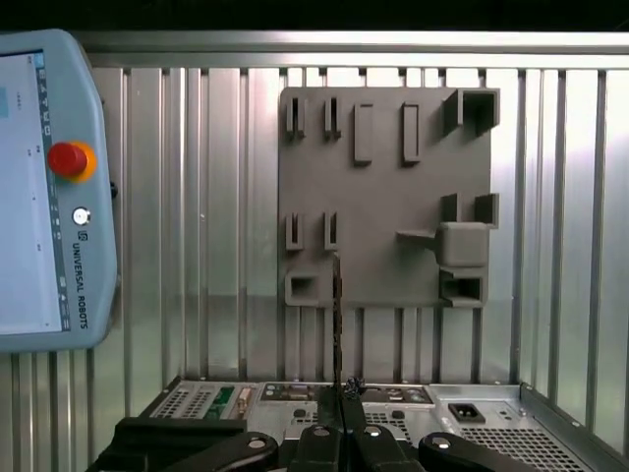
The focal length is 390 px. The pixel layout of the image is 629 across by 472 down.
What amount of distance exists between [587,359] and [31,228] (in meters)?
0.56

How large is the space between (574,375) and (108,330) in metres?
0.47

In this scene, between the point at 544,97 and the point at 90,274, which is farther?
the point at 544,97

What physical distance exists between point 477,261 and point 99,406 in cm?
39.6

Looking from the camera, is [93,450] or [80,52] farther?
[93,450]

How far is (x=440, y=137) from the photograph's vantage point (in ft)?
1.25

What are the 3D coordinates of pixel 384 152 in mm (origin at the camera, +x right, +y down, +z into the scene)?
(70, -86, 381)

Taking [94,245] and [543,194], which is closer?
[94,245]

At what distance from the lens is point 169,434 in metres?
0.26

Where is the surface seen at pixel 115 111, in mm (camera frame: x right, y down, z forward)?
(-199, -130, 388)

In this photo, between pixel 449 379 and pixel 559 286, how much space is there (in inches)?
5.72

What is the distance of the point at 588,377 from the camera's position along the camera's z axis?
1.291ft

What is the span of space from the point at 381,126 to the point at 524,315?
0.782ft

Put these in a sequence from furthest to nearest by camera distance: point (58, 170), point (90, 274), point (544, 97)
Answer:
point (544, 97) > point (90, 274) > point (58, 170)

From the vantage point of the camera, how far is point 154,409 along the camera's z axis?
324 mm

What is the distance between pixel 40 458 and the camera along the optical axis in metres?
0.41

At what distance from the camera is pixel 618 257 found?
0.39 m

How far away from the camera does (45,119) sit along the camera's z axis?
0.35 m

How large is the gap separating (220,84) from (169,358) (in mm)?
283

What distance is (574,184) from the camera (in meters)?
0.39

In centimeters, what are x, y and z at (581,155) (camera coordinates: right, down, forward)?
(26.8, -8.6, 38.6)

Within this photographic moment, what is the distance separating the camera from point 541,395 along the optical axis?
0.36m

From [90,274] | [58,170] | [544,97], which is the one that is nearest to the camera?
[58,170]
